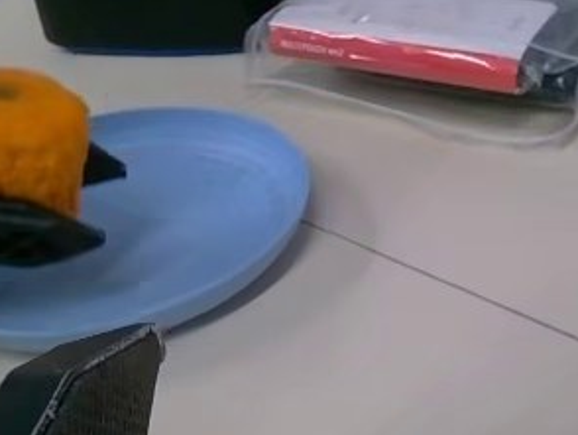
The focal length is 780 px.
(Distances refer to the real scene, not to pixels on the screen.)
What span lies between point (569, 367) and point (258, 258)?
12.7 cm

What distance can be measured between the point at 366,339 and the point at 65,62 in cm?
41.9

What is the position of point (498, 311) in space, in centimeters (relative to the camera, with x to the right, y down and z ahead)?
(8.3, 3.7, 30.1)

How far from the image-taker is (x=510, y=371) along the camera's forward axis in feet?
0.894

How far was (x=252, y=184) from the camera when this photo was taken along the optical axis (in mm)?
395

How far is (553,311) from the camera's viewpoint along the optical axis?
0.298 meters

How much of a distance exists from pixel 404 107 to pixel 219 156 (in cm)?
12.2

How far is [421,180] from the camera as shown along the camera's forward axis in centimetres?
39.9

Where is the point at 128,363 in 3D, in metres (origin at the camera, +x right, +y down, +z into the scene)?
(-0.018, 0.016, 0.086)

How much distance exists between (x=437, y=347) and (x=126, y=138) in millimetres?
233

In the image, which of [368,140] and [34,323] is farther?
[368,140]

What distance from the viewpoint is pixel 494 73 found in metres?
0.409

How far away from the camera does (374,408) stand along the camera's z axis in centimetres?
26.4

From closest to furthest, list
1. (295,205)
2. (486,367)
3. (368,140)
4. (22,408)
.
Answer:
(22,408)
(486,367)
(295,205)
(368,140)

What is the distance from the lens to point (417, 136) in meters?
0.443

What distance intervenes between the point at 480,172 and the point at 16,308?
233mm

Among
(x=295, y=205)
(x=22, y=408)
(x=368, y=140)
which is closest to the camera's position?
(x=22, y=408)

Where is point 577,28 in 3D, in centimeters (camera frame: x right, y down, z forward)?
(15.5, -10.1, 42.5)

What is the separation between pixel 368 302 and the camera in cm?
31.6

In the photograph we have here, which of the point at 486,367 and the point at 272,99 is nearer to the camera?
the point at 486,367

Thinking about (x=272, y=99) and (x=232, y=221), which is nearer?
(x=232, y=221)

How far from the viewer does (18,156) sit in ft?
0.964

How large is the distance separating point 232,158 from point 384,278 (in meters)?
0.125
